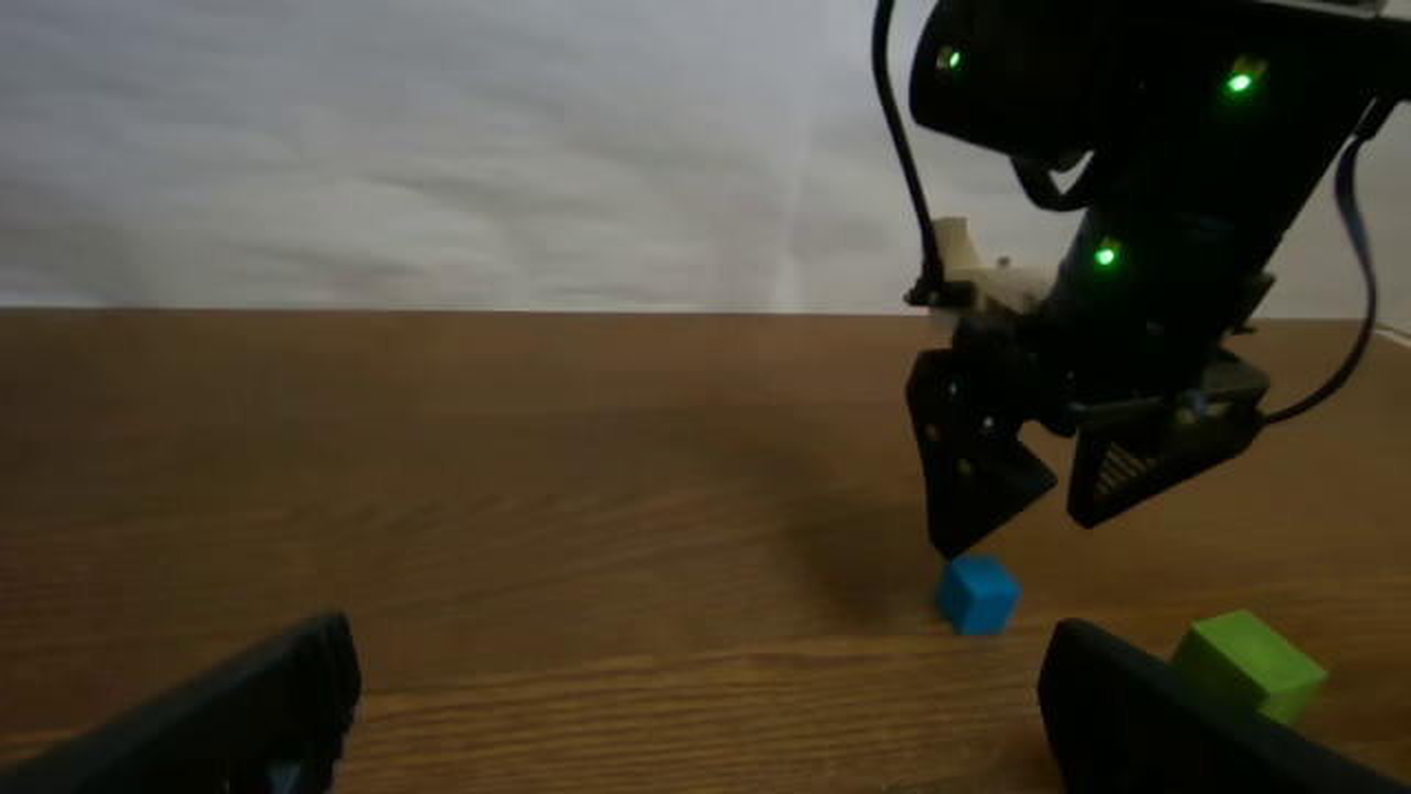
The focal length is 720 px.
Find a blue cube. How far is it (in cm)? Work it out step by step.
Pixel: (977, 596)
Edges: (938, 595), (1017, 595)
Apparent size = 1017 − 938 = 79 px
Real size ≈ 3.6 cm
Depth = focal length × real size ÷ apparent size = 720 × 3.6 ÷ 79 = 32.8 cm
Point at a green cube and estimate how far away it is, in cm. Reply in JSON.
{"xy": [1237, 660], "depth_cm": 26.1}
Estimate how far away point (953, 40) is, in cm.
25.1
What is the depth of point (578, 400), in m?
0.508
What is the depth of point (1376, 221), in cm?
79.7
